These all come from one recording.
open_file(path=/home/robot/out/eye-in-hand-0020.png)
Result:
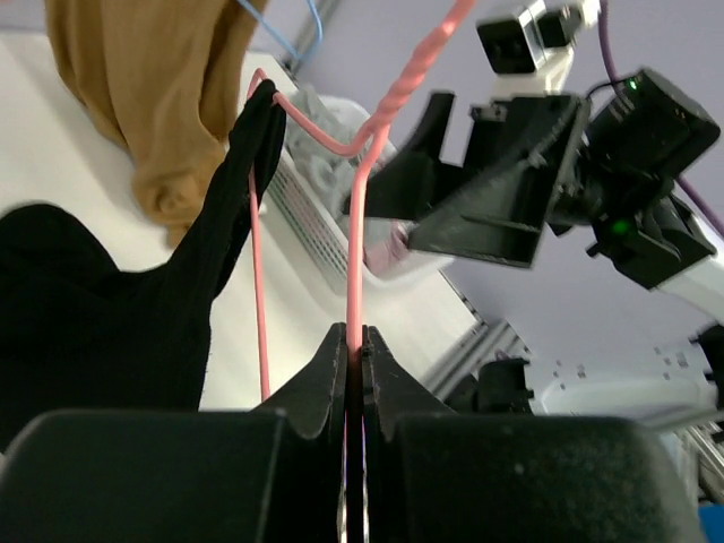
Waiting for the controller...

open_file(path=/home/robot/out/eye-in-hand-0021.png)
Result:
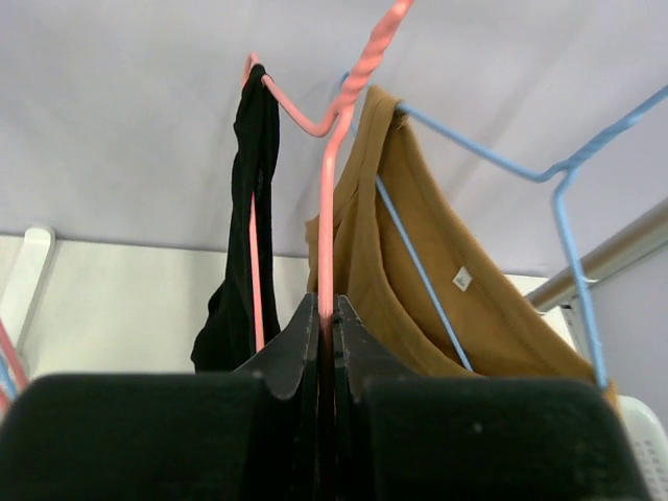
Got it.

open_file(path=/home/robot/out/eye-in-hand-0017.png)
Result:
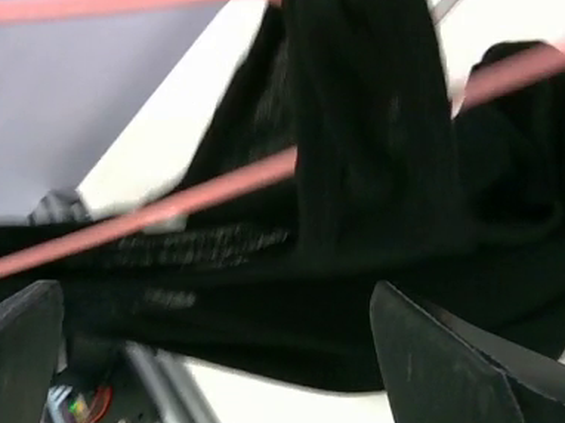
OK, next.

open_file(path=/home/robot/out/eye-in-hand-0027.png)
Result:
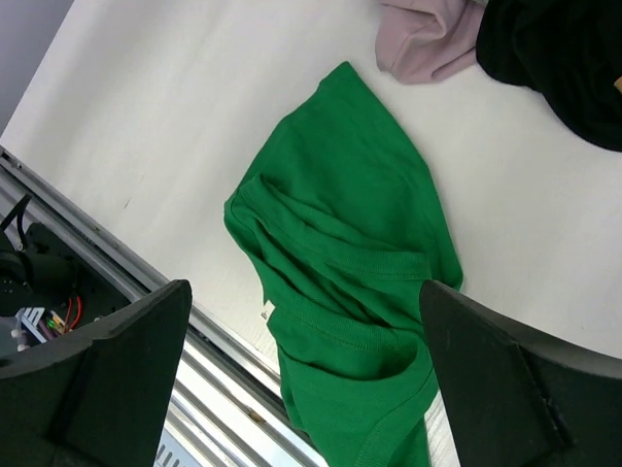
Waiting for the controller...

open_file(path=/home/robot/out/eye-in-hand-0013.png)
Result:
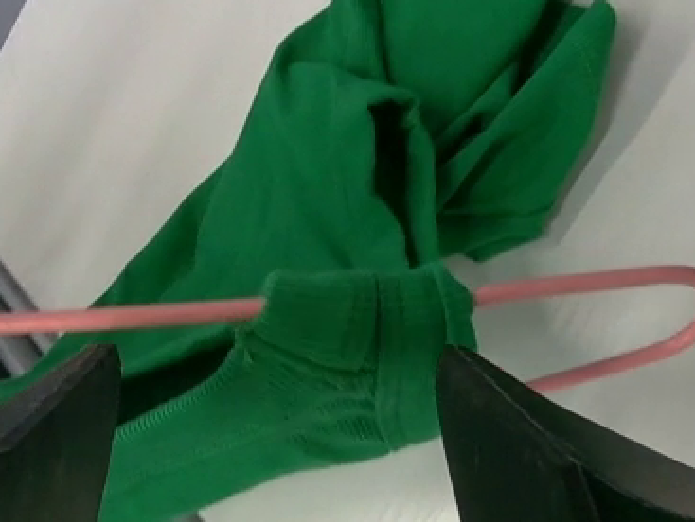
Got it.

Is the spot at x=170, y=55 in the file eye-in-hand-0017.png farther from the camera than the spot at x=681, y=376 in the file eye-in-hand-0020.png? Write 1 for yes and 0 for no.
1

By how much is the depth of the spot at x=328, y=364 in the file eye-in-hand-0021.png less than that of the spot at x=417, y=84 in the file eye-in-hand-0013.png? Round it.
0.21 m.

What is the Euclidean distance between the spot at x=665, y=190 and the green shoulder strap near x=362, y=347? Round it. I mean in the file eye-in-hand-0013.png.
Roughly 0.18 m.

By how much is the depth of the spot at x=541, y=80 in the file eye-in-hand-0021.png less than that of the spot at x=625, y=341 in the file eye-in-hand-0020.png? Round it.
0.40 m.

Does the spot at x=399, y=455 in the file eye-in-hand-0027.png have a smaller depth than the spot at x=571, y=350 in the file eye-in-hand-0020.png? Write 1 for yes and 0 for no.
1

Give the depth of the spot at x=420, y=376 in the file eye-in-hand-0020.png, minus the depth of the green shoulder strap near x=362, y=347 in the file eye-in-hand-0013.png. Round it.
0.53 m.

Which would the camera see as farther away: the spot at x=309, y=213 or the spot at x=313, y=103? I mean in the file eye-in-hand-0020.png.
The spot at x=313, y=103.

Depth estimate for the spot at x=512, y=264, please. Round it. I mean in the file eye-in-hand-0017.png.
Roughly 0.38 m.

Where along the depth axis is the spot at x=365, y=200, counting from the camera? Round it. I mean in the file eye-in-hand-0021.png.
Roughly 0.33 m.

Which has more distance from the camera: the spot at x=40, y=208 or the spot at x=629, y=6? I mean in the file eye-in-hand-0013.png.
The spot at x=40, y=208.

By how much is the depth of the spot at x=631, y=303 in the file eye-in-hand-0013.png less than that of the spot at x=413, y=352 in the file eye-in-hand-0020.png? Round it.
0.42 m.

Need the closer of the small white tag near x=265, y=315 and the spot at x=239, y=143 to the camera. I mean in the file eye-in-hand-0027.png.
The small white tag near x=265, y=315.

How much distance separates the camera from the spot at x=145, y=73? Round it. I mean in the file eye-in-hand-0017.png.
Roughly 0.79 m.

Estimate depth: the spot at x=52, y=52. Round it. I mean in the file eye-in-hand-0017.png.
Roughly 0.70 m.

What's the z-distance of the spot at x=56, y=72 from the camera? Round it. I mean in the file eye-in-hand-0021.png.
Roughly 0.34 m.

